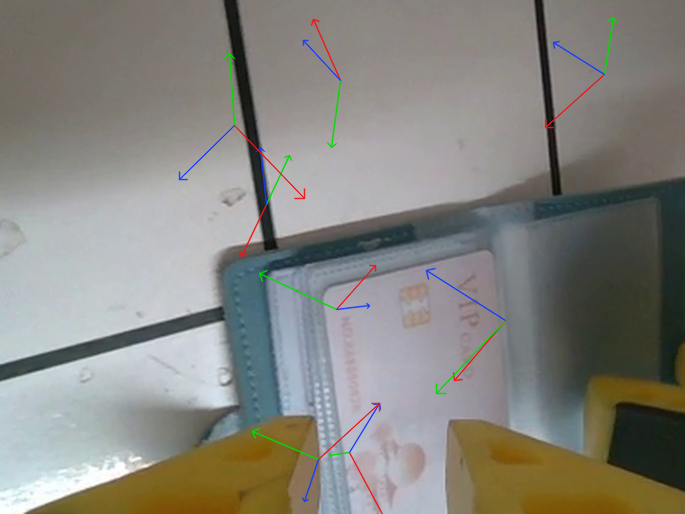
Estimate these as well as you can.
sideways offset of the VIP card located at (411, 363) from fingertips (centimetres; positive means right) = 0.9
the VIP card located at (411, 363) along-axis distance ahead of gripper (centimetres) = 8.7
